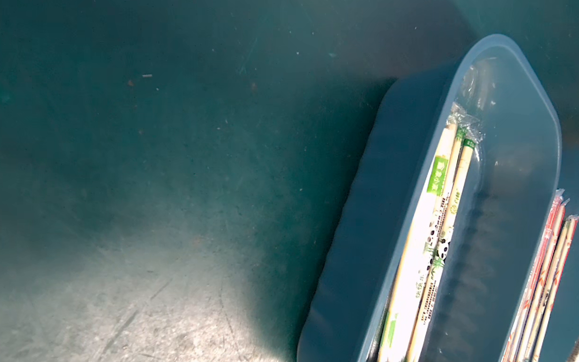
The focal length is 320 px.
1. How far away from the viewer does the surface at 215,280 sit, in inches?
around 6.8 in
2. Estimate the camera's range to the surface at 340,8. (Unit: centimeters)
around 18.4 cm
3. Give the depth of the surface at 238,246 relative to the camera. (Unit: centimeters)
around 17.5 cm
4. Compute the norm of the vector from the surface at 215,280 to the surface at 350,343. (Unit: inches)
around 3.0 in
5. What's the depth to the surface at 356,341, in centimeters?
around 14.8 cm
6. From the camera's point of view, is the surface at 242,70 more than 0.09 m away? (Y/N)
Y
